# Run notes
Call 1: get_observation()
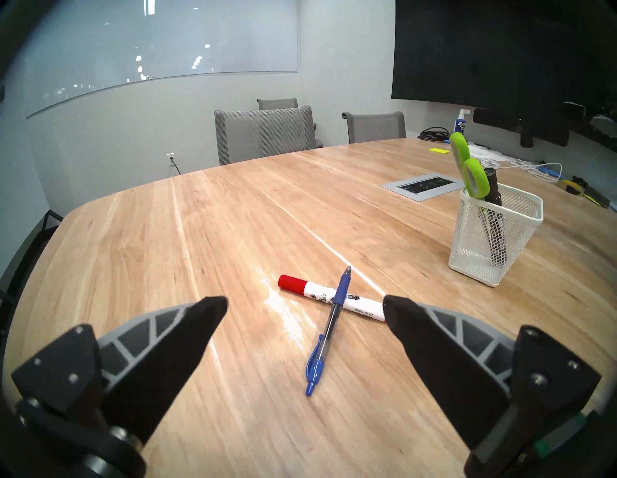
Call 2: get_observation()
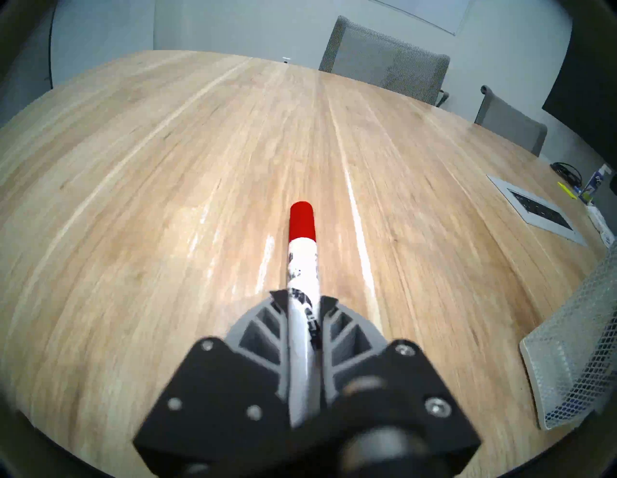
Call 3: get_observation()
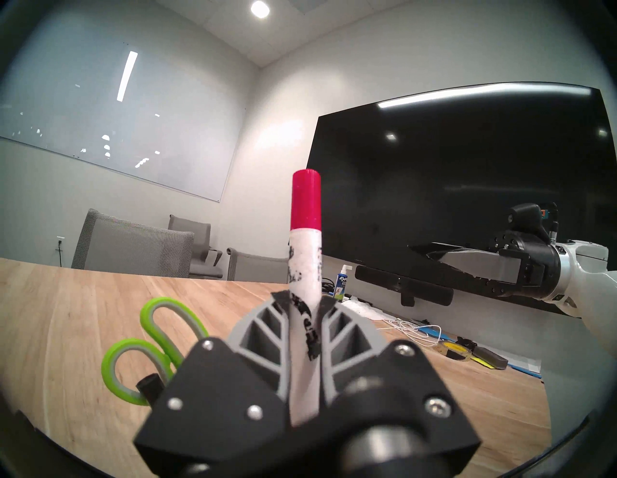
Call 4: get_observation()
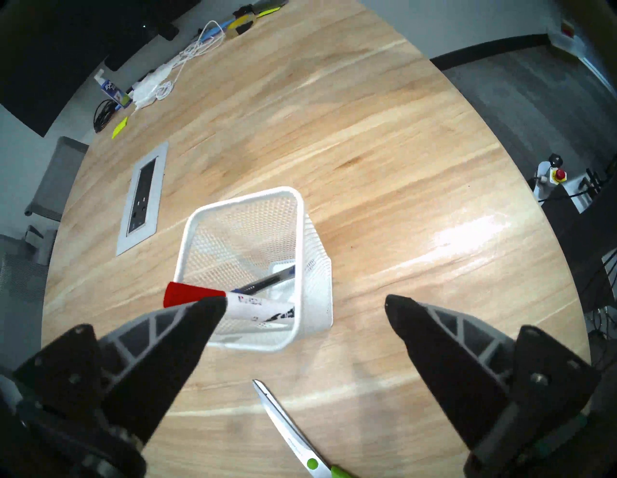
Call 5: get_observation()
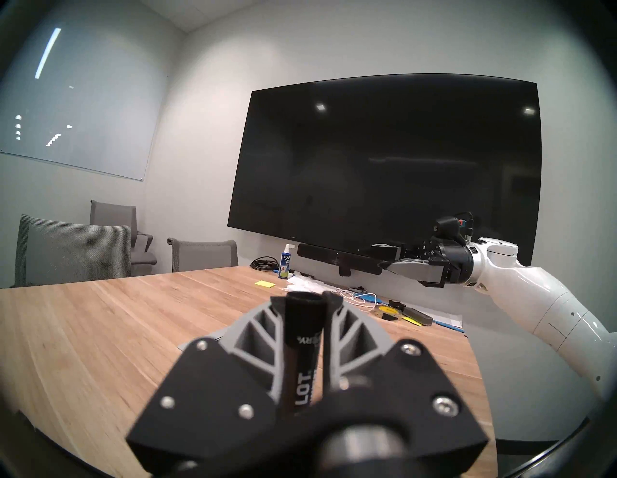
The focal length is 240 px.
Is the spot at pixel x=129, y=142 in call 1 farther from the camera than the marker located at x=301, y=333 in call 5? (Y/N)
Y
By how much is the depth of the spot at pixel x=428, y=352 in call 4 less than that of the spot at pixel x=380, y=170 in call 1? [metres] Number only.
0.640
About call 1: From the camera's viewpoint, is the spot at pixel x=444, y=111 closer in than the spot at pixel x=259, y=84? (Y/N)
Y
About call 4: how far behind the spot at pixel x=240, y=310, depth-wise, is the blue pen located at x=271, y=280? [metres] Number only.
0.053
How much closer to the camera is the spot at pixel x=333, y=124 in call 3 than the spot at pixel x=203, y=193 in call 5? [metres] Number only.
0.351
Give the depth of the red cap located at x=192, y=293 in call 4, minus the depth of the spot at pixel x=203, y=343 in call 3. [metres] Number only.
0.062
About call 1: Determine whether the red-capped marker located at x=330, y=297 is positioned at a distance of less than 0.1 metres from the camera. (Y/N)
N
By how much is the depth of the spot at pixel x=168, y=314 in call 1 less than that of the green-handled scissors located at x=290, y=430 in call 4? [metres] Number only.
0.105
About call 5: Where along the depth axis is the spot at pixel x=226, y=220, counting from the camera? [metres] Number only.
1.745
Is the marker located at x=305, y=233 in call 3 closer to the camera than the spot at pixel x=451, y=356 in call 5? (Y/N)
Y
